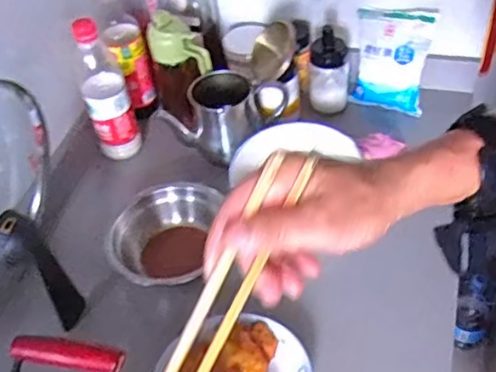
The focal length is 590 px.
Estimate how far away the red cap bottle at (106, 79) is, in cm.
91.2
